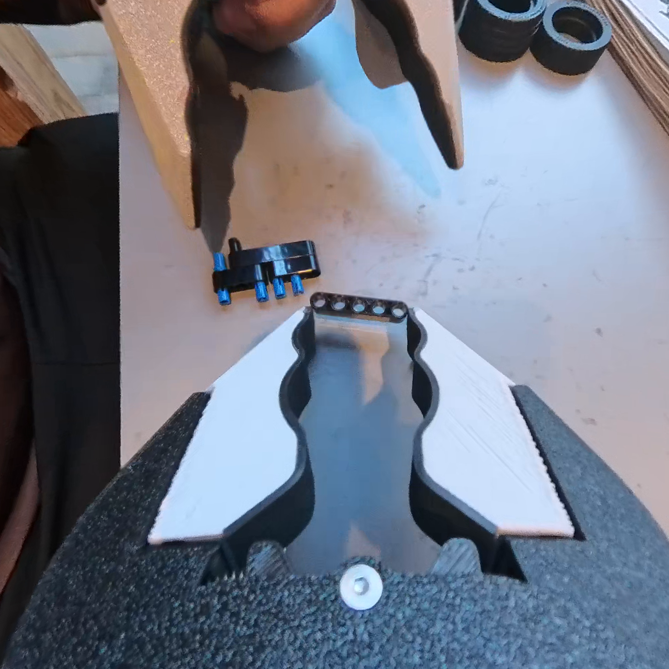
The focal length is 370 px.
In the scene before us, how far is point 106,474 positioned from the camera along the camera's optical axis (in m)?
0.227

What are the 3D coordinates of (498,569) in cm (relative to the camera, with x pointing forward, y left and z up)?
(6.1, -2.9, -4.1)

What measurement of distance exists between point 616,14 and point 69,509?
43.2 centimetres

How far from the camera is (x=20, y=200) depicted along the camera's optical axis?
297 mm

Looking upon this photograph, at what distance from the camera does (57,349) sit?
251 mm

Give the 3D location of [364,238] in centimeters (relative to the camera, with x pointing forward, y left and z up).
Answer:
(18.2, -1.6, 4.6)

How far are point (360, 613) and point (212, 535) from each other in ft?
0.093

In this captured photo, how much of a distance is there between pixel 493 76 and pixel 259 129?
14.1cm

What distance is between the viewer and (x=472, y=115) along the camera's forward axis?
0.209 m

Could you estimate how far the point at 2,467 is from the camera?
0.715ft

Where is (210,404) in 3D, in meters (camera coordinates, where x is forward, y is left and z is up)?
(0.091, 0.029, -0.017)

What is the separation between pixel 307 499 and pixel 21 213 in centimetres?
32.9

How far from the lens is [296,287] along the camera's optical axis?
167 mm

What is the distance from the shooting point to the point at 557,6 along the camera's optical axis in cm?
21.7

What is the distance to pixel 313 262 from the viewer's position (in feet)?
0.557

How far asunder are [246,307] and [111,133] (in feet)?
0.825

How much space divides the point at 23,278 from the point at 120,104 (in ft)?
0.459

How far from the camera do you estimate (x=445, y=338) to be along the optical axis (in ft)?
0.371
